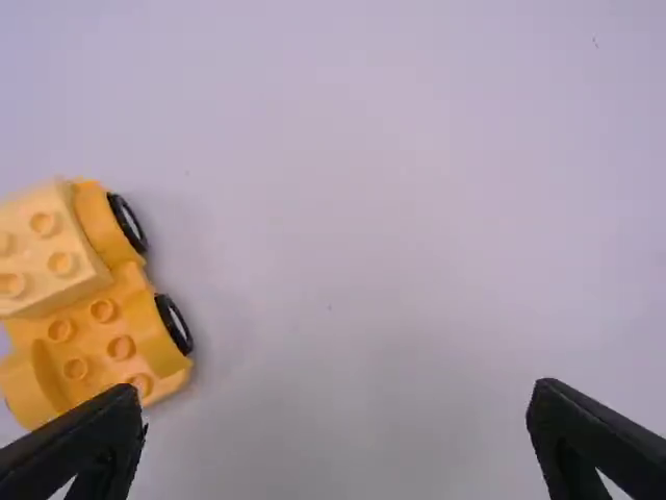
| the pale yellow block seen at <47, 251> side-to-side offset from the jaws (inches) | 4 left |
| forward TCP travel left to the pale yellow block seen at <47, 251> (inches) | 2 |
